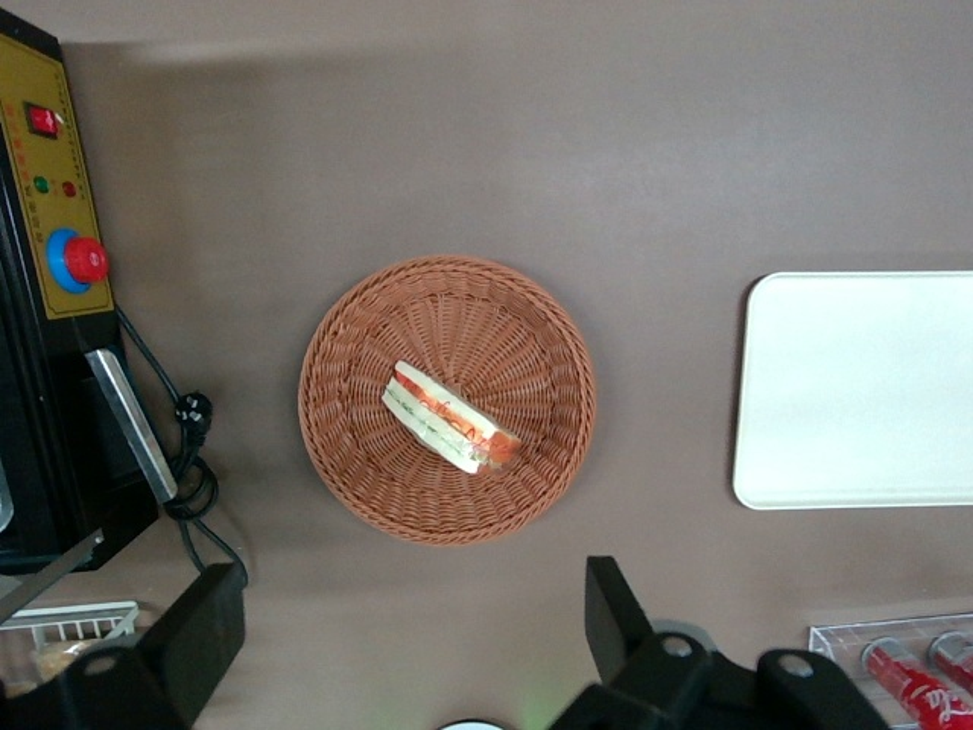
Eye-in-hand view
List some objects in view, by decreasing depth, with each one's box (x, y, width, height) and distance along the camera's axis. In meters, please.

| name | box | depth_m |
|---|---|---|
| clear plastic bin | [809, 614, 164, 116] | 0.710 |
| white plastic basket | [0, 601, 140, 94] | 0.671 |
| white rectangular tray | [733, 272, 240, 237] | 0.650 |
| brown wicker basket | [300, 256, 296, 288] | 0.611 |
| red soda can | [862, 637, 111, 93] | 0.606 |

